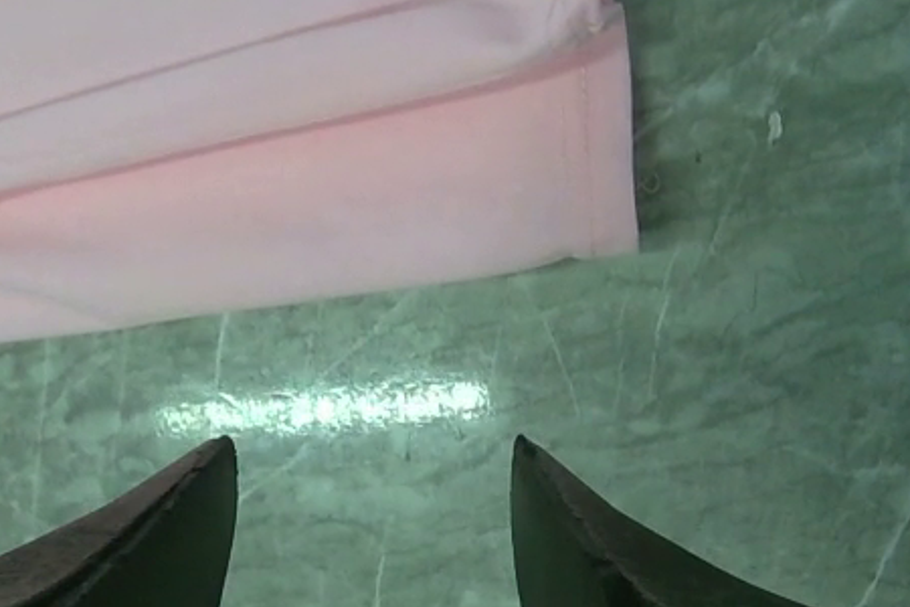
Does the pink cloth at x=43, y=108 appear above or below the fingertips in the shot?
Above.
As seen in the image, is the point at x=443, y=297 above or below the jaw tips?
Above.
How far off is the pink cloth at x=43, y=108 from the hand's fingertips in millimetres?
213 mm.
